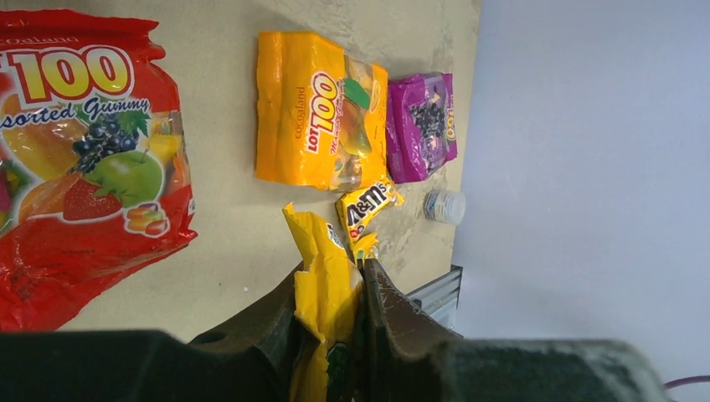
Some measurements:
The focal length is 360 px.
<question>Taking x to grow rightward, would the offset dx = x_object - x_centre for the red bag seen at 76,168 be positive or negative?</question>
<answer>Negative.</answer>
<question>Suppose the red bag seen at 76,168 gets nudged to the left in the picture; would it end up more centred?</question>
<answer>No.</answer>
